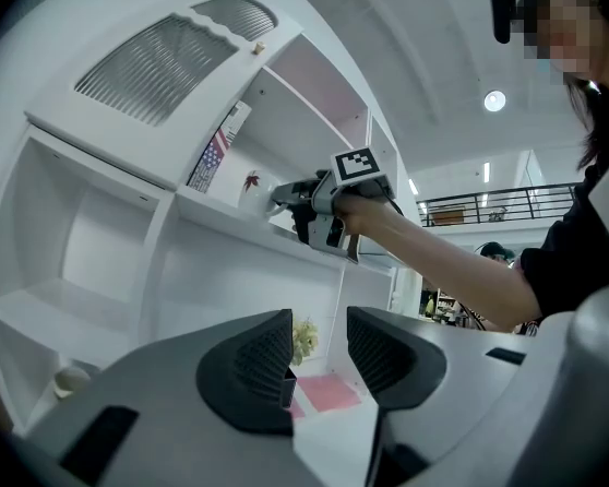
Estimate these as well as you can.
**If you measured from the camera, would the spot at pixel x=351, y=228 or the spot at pixel x=223, y=163 be closer?**
The spot at pixel x=351, y=228, by the look of it.

**What's the camera depth reading for the cup at x=250, y=182 (cm)?**
Around 29.3 cm.

**Can you measure the spot at pixel x=227, y=99 to the spot at pixel x=303, y=193 (cm)?**
Roughly 20.4 cm in a straight line.

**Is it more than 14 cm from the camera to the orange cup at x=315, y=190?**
No orange cup in view, so I can't say.

